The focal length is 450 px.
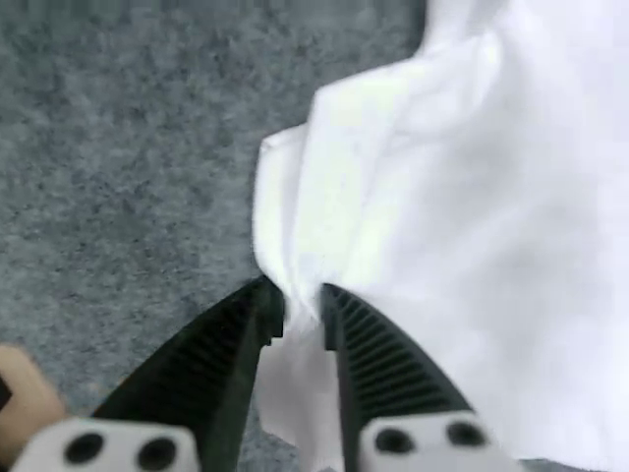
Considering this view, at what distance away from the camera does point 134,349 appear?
0.12 metres

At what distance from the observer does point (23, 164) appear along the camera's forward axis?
0.10m

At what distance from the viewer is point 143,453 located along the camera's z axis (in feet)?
0.23

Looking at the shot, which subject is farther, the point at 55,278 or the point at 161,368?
the point at 55,278

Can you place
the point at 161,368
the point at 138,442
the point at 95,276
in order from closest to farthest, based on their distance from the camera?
1. the point at 138,442
2. the point at 161,368
3. the point at 95,276

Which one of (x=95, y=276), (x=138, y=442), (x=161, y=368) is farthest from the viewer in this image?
(x=95, y=276)

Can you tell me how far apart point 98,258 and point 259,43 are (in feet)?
0.21

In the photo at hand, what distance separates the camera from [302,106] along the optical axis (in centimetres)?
9.4

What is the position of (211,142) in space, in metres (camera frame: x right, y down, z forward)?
(-0.021, -0.019, 0.097)

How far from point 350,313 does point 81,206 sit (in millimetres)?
70

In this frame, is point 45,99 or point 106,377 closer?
point 45,99

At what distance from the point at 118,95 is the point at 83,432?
0.211 ft

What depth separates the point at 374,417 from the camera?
0.08 meters

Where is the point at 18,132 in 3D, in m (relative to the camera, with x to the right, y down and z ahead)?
(-0.063, -0.021, 0.098)

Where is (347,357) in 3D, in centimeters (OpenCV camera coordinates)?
(0.9, 2.8, 9.9)

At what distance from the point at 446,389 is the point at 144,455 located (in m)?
0.06

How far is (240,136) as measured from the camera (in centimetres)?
9.7

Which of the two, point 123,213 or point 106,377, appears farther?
point 106,377

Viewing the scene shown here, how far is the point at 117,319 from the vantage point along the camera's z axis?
12.0cm

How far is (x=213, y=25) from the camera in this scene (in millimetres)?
87

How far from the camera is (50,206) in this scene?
105mm

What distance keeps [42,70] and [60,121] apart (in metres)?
0.01

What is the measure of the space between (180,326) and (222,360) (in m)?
0.03
